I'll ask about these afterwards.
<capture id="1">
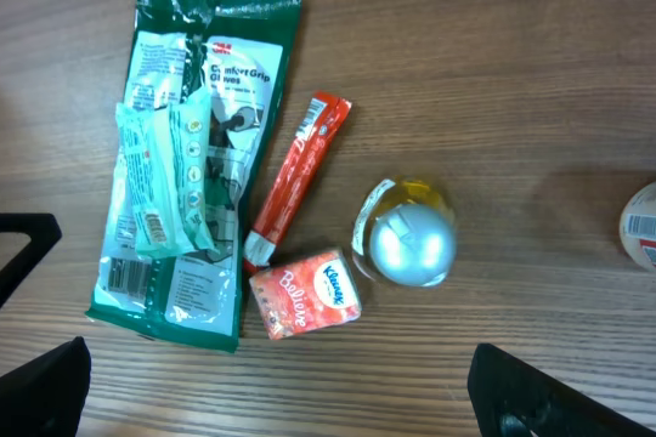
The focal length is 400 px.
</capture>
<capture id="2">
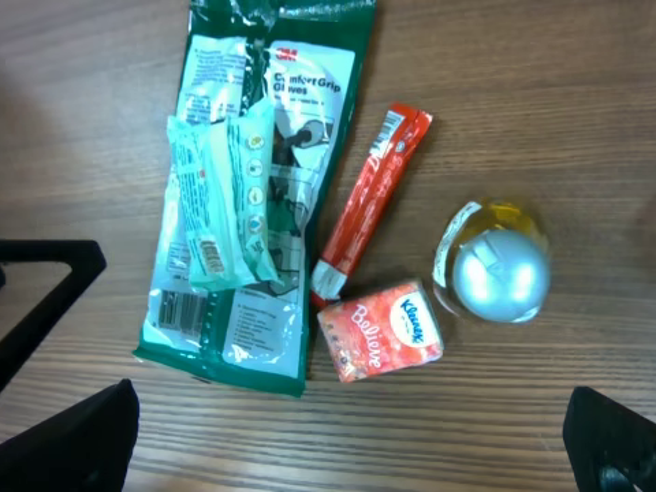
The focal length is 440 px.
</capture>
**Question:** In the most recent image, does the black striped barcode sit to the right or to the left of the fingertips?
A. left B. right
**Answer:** A

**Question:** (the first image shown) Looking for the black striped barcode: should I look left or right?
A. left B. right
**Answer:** A

